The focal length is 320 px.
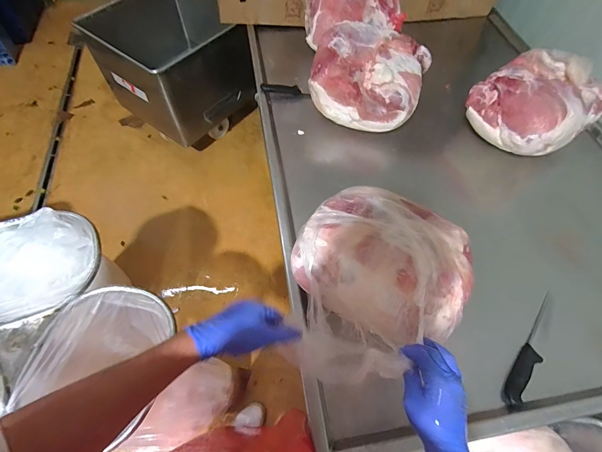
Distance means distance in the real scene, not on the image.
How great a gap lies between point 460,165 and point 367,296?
0.698 metres

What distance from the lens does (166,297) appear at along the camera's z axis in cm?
151.4

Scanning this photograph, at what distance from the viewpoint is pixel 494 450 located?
0.779m

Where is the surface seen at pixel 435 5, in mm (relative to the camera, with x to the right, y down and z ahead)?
(564, -921, 1338)

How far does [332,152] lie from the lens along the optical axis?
3.369ft

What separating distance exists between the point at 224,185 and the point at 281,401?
1245mm

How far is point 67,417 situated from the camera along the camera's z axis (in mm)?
330

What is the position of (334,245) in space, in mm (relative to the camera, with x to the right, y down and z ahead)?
(64, 38, 606)

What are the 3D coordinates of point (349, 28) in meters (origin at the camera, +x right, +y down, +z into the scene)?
(0.145, -0.589, 0.956)

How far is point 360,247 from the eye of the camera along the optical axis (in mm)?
606

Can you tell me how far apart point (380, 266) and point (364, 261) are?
0.032 meters

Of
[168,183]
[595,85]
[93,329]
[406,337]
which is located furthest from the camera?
[168,183]

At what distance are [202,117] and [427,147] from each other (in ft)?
4.062

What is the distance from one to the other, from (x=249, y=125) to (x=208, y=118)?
0.329m

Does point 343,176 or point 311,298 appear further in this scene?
point 343,176

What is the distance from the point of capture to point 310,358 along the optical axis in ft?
2.125

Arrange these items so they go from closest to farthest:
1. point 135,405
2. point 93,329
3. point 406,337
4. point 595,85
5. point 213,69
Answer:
point 135,405 → point 406,337 → point 93,329 → point 595,85 → point 213,69

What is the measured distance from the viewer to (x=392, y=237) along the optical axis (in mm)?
619

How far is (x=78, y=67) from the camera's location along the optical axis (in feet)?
7.280

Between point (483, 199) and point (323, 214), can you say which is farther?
point (483, 199)

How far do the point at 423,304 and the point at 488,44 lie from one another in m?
1.383

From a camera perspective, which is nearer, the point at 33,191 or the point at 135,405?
the point at 135,405

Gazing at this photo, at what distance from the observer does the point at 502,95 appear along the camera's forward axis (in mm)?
892
